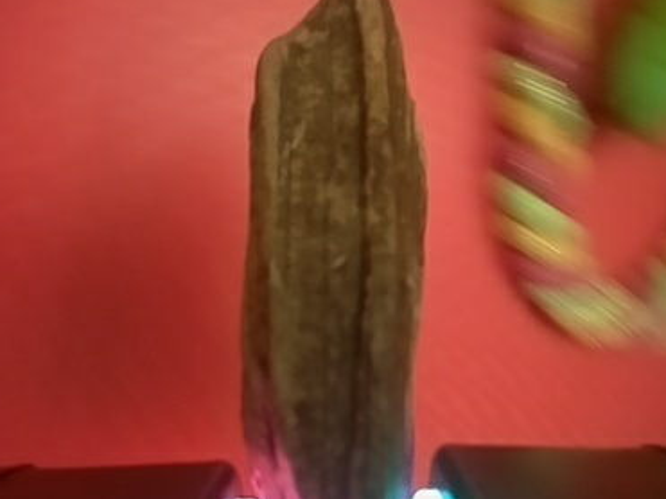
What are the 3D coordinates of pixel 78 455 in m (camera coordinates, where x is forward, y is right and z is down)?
(0.155, -0.070, 0.056)

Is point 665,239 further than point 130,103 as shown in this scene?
Yes

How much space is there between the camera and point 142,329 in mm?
155

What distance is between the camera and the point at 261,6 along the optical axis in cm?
15.0

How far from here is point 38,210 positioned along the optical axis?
145 mm

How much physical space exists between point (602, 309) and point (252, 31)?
12.7 centimetres

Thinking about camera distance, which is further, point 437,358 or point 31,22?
point 437,358

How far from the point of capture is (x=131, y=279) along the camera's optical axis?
15.2 cm

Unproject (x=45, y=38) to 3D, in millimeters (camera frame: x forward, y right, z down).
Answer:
(140, -69, -51)

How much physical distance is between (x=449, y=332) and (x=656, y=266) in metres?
0.07

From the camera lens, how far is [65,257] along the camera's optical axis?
0.15 m

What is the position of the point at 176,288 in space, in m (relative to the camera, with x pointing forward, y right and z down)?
(0.155, -0.041, 0.010)

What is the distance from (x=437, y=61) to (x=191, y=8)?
66mm

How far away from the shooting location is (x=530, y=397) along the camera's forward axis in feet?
0.61

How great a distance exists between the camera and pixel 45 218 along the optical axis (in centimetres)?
14.6

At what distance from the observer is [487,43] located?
0.542 ft

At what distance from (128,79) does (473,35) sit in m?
0.09

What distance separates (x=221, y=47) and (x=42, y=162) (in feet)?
0.17

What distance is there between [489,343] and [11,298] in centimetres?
13.5

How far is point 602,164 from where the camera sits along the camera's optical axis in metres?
0.18
